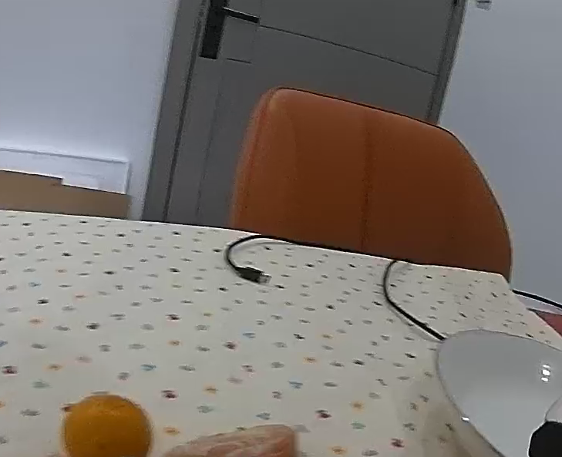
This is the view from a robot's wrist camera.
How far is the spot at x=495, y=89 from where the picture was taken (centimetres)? 158.1
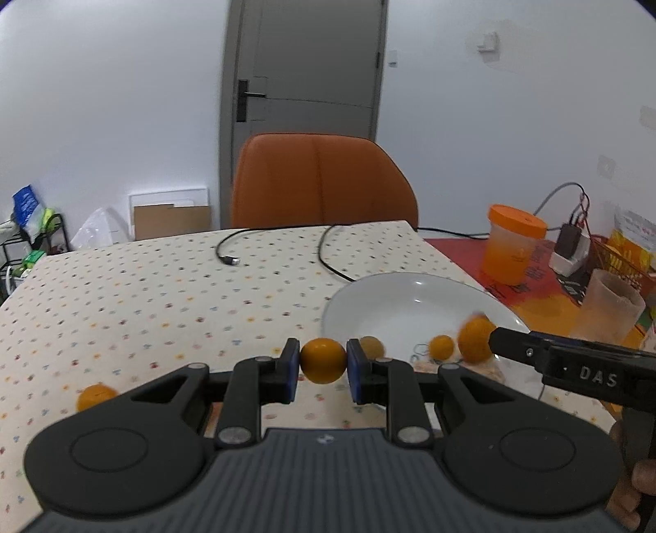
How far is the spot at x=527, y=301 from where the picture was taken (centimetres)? 38.6
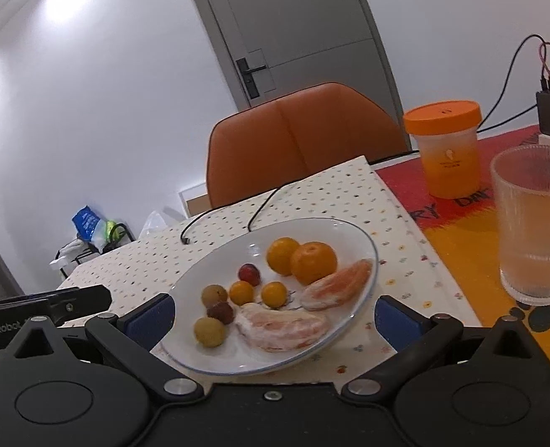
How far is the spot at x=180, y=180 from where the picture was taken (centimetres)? 183.7
